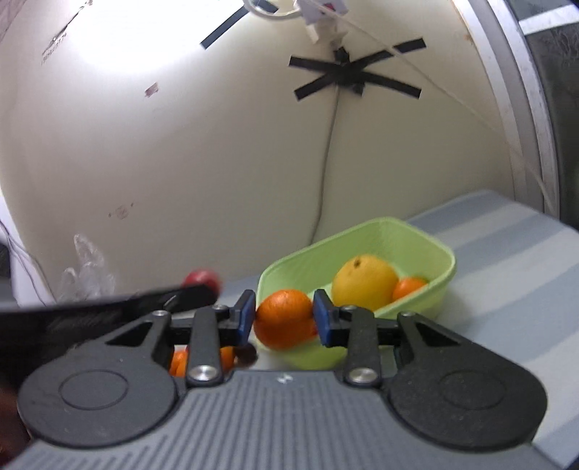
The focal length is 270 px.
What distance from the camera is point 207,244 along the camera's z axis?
1.619 ft

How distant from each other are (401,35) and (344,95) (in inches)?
5.90

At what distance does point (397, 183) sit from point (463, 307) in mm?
262

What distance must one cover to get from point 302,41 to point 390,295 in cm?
37.7

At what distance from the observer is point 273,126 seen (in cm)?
40.0

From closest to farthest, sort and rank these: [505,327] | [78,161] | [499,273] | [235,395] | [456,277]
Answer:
[235,395] → [505,327] → [499,273] → [456,277] → [78,161]

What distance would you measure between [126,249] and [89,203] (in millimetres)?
142

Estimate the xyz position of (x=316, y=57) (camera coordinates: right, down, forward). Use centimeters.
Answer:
(5.2, -26.7, 34.7)

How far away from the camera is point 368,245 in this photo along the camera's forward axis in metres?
0.323

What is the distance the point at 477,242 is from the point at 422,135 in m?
0.200

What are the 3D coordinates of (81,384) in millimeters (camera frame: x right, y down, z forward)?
(-46, 35, 41)

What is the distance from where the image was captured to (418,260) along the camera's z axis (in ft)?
0.797

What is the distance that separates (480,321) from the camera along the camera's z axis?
0.540 feet

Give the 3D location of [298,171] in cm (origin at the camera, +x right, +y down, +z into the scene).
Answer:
(2.4, -9.6, 42.1)

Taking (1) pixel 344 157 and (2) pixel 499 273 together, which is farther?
(1) pixel 344 157

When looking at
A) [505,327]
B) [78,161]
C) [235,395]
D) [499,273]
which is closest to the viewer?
[235,395]

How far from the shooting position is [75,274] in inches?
18.89

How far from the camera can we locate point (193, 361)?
61 mm

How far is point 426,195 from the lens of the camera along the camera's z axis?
403 mm

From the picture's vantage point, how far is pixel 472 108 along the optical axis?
1.094 ft

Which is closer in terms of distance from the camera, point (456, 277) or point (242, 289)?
point (456, 277)

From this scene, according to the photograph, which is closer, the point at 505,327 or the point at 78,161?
the point at 505,327
